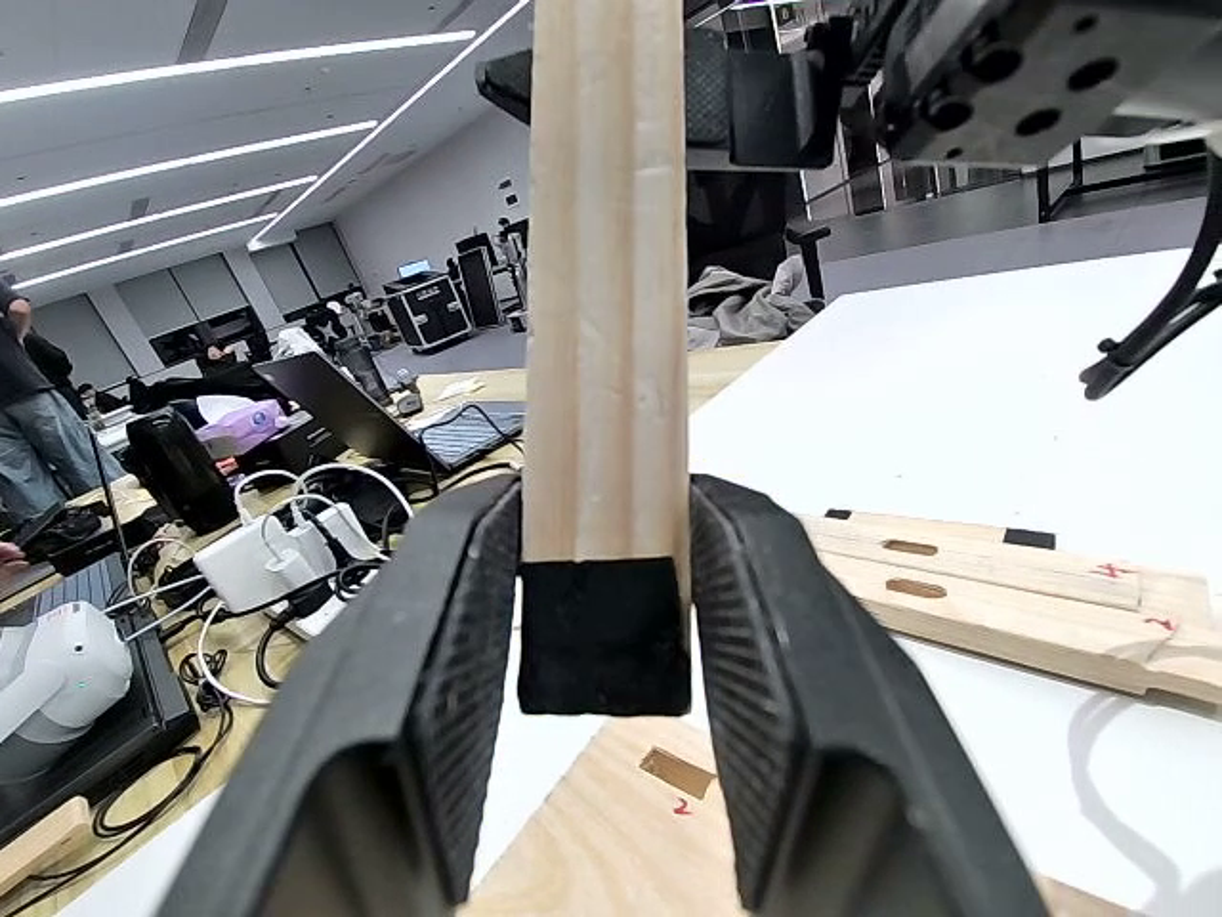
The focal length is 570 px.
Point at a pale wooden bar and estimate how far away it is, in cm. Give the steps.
Location: (606, 287)
Edge pixels: (529, 358), (686, 358)
Size in the image = 686 − 529 = 157 px
True size ≈ 2.7 cm
Depth = focal length × true size ÷ size in the image = 570 × 2.7 ÷ 157 = 9.8 cm
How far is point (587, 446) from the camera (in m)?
0.10
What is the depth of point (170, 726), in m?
0.45
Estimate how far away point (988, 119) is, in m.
0.10
